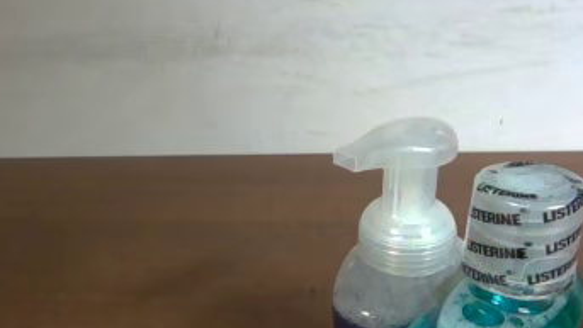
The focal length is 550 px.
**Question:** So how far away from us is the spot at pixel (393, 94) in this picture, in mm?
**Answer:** 601mm

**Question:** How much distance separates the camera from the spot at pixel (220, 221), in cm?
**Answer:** 50.8cm

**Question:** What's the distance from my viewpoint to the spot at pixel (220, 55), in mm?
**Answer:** 599mm

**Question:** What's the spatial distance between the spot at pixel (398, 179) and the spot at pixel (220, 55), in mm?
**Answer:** 414mm

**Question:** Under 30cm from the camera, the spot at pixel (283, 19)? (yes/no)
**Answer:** no

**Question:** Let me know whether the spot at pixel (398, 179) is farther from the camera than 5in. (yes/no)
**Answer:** yes

